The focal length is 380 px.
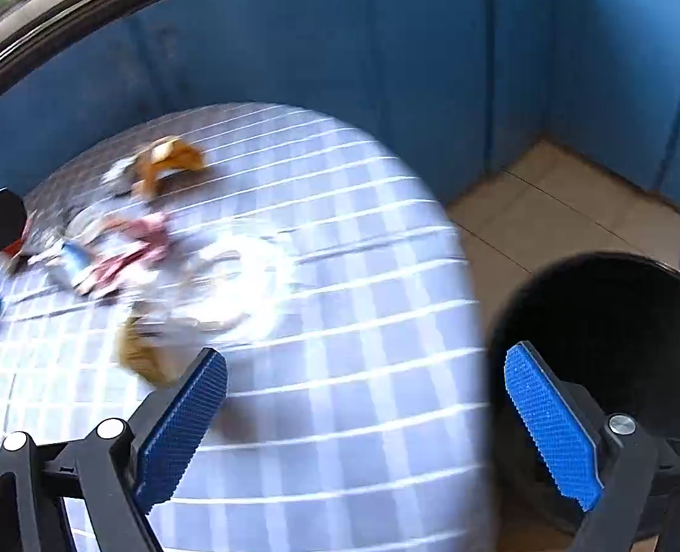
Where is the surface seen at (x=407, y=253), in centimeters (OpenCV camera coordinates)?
(3.7, -1.2, 20.7)

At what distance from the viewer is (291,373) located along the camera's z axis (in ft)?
0.582

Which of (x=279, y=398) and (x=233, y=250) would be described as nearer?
(x=279, y=398)

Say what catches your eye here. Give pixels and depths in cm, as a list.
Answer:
- black bin (614,355): 31.4 cm

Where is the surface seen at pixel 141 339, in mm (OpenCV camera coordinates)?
(-82, 27, 141)

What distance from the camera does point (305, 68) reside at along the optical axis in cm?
55.0

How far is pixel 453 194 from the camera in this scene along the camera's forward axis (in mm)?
1035

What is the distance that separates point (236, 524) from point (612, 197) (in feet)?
4.193

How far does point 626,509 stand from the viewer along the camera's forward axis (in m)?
0.042

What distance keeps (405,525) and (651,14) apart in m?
1.165

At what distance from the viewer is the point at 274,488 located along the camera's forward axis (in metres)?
0.144

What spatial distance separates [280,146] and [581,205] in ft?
3.401

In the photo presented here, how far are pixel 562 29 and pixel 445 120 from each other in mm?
557

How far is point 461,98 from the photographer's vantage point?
2.661ft

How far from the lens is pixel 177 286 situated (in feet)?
0.741

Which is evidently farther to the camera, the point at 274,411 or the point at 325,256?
the point at 325,256

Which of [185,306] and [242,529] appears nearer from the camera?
[242,529]

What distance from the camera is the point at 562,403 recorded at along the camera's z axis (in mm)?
77
